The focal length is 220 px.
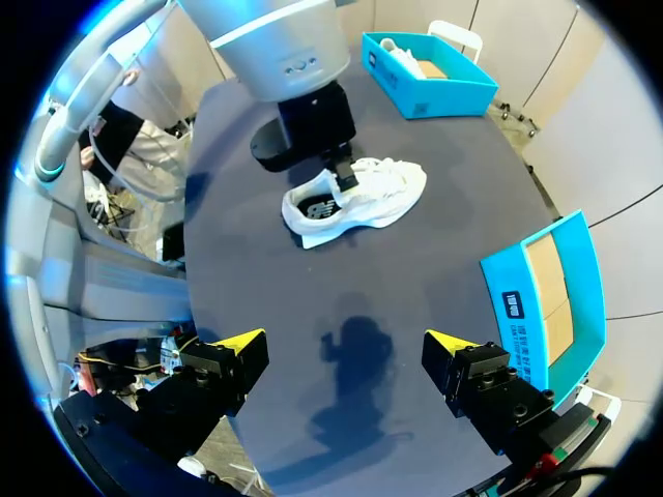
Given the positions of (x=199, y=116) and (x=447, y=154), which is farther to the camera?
(x=199, y=116)

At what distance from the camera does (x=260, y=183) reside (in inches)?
18.23

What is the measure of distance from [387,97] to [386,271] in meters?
0.513

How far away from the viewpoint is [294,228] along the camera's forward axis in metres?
0.358

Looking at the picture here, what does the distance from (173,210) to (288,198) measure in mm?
1652

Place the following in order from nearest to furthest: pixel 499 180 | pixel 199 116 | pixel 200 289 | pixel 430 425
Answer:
pixel 430 425
pixel 200 289
pixel 499 180
pixel 199 116

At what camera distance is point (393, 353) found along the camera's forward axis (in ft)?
1.225

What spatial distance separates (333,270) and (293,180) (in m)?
0.222

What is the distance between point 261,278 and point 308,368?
0.200m

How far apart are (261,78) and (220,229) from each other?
408 millimetres

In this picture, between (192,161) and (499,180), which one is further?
(192,161)

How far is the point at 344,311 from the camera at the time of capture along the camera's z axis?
395mm

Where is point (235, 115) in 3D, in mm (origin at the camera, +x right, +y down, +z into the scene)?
(-357, -450, 534)

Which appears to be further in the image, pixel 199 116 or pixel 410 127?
pixel 199 116

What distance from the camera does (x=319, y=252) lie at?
1.383 feet

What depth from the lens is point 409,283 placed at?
0.402 m

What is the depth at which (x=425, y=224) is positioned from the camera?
0.427m

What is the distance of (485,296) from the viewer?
1.275 feet

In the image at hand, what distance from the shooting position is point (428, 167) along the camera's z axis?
457mm

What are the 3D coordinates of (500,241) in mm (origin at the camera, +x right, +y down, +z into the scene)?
(358, -30, 412)

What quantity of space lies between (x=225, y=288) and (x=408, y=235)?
0.399 m

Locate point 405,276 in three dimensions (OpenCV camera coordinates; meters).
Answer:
(0.114, 0.043, 0.405)

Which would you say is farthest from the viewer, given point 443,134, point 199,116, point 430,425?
point 199,116
